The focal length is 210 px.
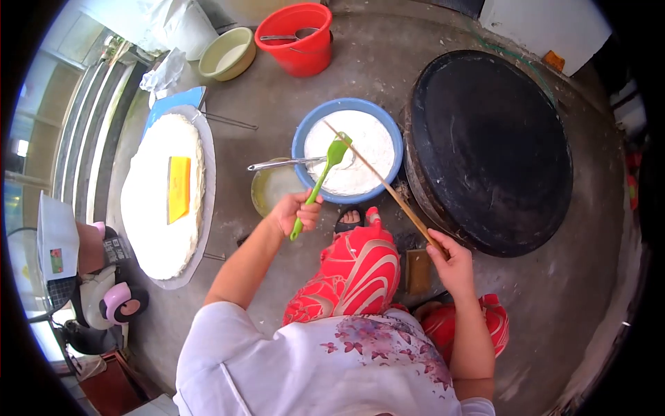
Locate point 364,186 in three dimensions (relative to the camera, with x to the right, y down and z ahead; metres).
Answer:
(0.105, -0.033, 0.668)

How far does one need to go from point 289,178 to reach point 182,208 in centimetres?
41.2

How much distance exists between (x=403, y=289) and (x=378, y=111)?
0.608m

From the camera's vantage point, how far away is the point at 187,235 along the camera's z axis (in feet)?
1.423

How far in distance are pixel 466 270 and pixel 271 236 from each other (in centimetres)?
36.2

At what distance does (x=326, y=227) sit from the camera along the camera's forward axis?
75.5 cm

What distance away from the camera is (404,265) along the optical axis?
69.2cm

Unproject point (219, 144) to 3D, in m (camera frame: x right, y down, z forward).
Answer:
(-0.524, -0.245, 0.879)

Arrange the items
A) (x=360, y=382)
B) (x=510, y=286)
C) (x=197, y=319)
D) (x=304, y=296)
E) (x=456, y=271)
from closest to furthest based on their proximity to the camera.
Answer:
(x=360, y=382), (x=197, y=319), (x=456, y=271), (x=304, y=296), (x=510, y=286)

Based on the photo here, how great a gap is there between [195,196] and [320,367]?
448 mm

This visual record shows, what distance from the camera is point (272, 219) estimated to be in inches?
16.41

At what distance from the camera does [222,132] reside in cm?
88.9

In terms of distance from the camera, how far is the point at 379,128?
67.1 centimetres

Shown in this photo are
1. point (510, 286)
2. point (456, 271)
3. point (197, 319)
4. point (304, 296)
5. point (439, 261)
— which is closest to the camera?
point (197, 319)

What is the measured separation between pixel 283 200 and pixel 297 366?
12.48 inches

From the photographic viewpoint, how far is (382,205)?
748 millimetres

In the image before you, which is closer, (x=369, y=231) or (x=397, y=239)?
(x=369, y=231)

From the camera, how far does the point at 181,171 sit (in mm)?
445

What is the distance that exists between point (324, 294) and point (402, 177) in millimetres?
474

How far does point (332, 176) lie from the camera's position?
0.684 m

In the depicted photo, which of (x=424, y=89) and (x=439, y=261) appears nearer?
(x=439, y=261)

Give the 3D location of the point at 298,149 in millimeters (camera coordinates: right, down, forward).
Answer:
(-108, -153, 684)

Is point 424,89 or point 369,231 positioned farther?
point 424,89
